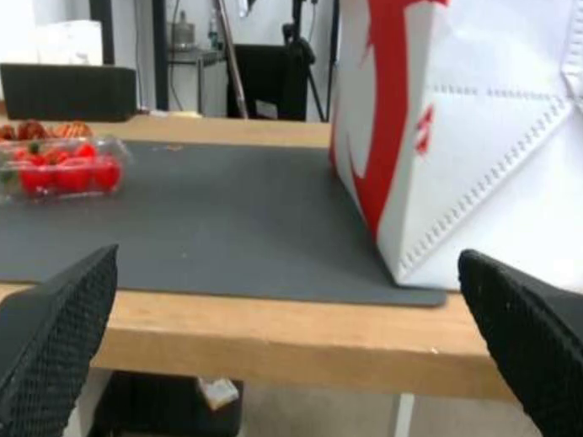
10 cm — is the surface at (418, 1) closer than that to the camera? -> Nope
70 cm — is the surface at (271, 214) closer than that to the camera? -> Yep
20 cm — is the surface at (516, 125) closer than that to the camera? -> Nope
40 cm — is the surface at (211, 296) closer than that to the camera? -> Yep
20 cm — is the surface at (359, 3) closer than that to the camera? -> Nope
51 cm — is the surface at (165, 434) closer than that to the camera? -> Nope
